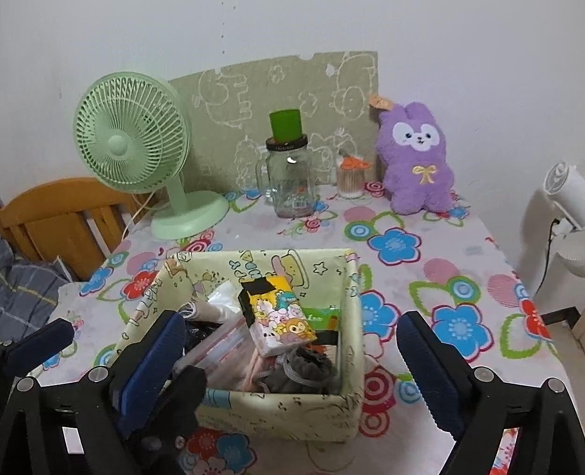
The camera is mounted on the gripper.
Which lies at a shorter distance from the camera: pixel column 525, row 303 or pixel column 388, row 444?
1) pixel column 388, row 444 2) pixel column 525, row 303
1
Which lies at a shorter distance from the camera: pixel column 272, row 281 or pixel column 377, row 144?
1) pixel column 272, row 281 2) pixel column 377, row 144
1
Which lies at a shorter distance from the camera: pixel column 67, row 319 or pixel column 265, row 189?
1) pixel column 265, row 189 2) pixel column 67, row 319
2
For this image, determine the depth of pixel column 240, row 460.
1) 12.0 centimetres 2) 19.5 centimetres
2
Could you tell me how far apart pixel column 272, row 281 and pixel column 525, row 303 really are?
1) 54.9 centimetres 2) 93.4 centimetres 3) 19.0 centimetres 4) 32.3 centimetres
4
distance from pixel column 377, row 144 to pixel column 67, row 319?
1) 63.6 centimetres 2) 31.7 centimetres 3) 15.8 centimetres 4) 7.8 centimetres
1
